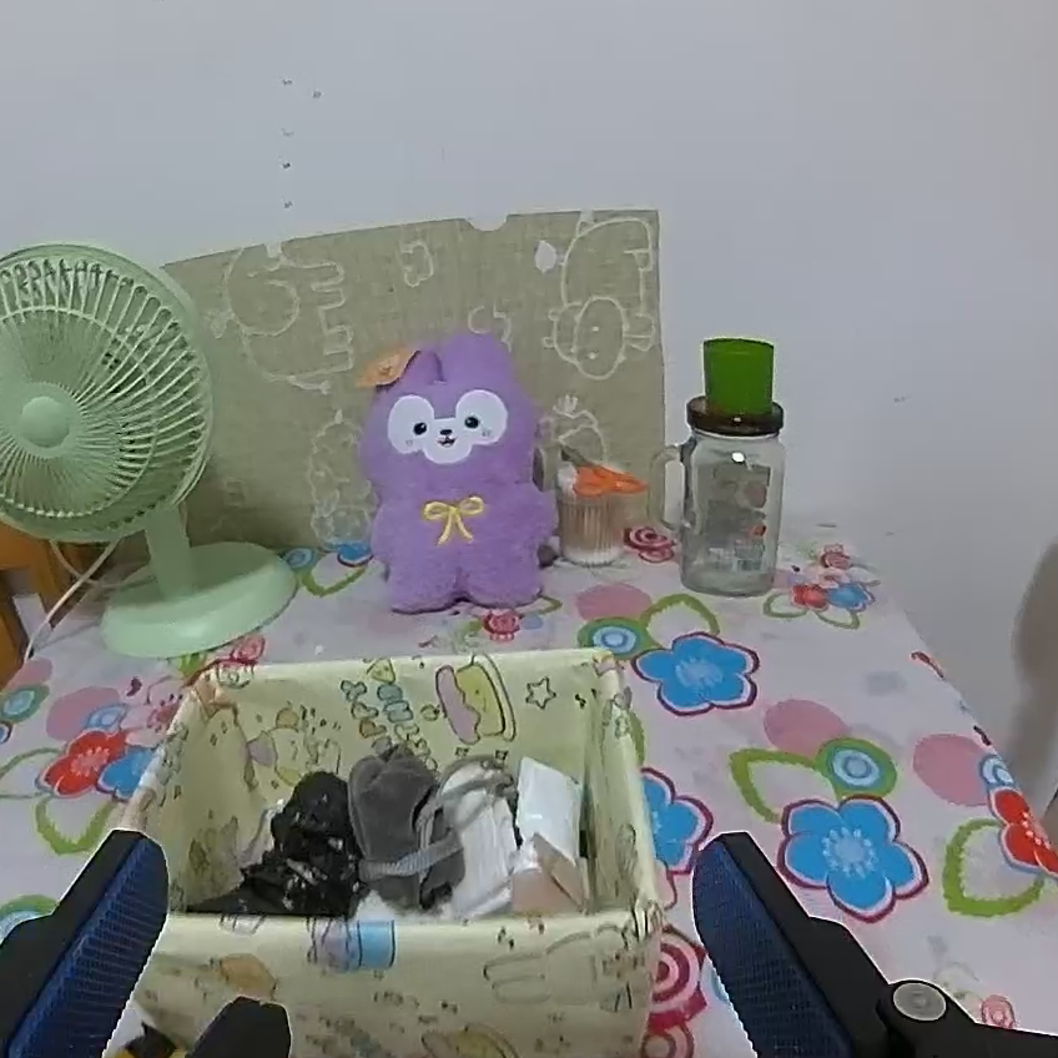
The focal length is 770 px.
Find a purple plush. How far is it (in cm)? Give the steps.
Position in the image: (454, 482)
Opposite edges: (370, 485), (538, 463)
Apparent span = √((538 − 370)² + (485 − 463)²) = 169 px
Real span ≈ 12.9 cm
Distance from the camera = focal length × real span / apparent span = 770 × 12.9 / 169 = 58.8 cm
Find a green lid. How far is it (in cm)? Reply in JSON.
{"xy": [739, 377], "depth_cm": 47.4}
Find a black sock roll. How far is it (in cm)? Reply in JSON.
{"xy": [311, 837], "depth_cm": 30.6}
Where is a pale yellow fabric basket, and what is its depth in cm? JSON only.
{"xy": [436, 981], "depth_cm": 22.7}
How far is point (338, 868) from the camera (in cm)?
30.1
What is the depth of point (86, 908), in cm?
8.8
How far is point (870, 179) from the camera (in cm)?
48.9
